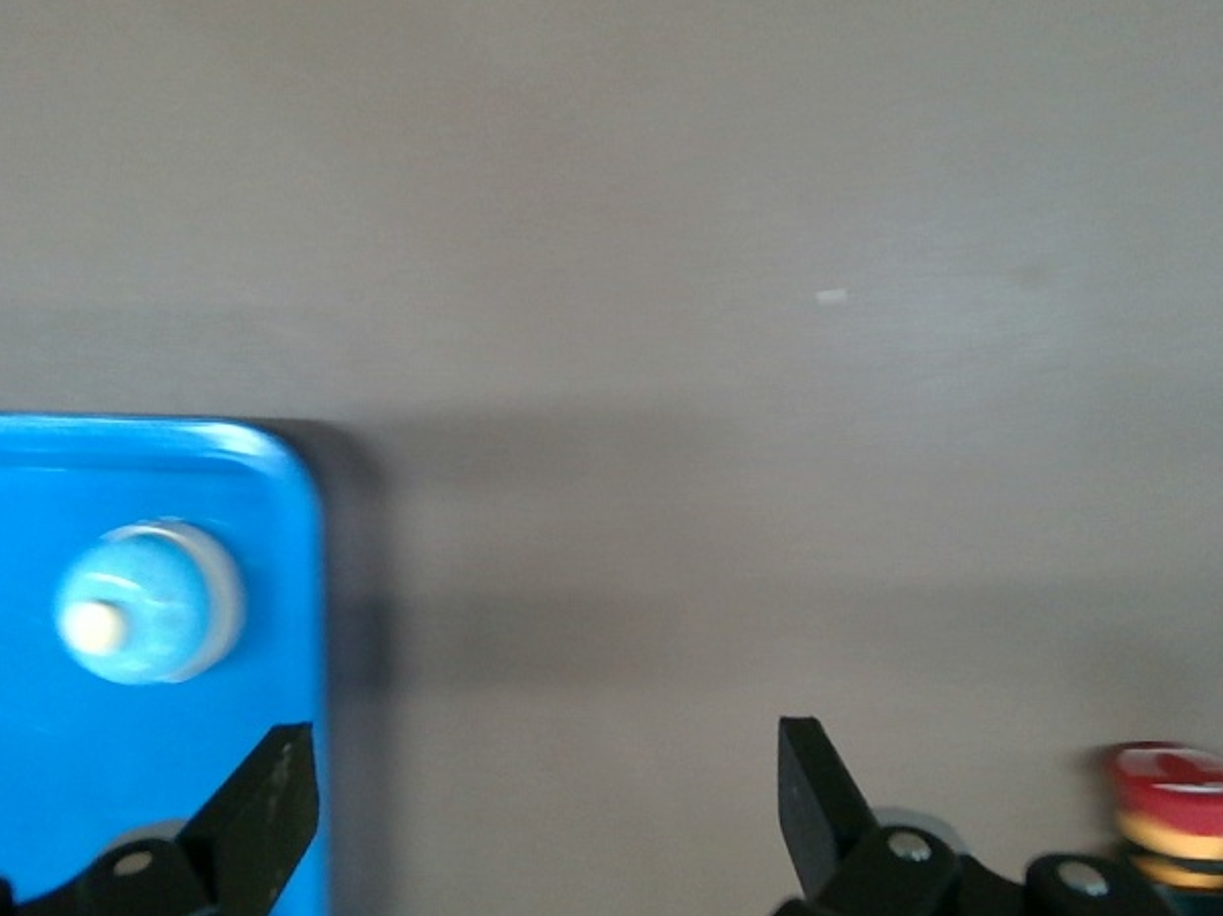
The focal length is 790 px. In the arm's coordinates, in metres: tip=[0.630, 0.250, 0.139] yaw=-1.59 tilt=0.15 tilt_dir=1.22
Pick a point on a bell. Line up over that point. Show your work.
Bell: at (145, 602)
Spot straight below the gripper: (619, 577)
Gap right in the image ≈ -0.172 m
Gap up in the image ≈ -0.004 m
Image right, in the arm's axes = (cos(yaw), sin(yaw)) = (cos(-1.59), sin(-1.59)) = (-0.019, -1.000)
Image up, in the arm's axes = (-sin(yaw), cos(yaw)) = (1.000, -0.019)
Move = gap right × image right + gap up × image up = -0.172 × (-0.019, -1.000) + (-0.004) × (1.000, -0.019) = (-0.001, 0.172) m
Goal = tip + move = (0.630, 0.250) + (-0.001, 0.172) = (0.629, 0.422) m
Length of the move = √((-0.001)² + 0.172²) = 0.172 m
Lined up already (within 0.02 m)? 0.172 ≥ 0.02, so no
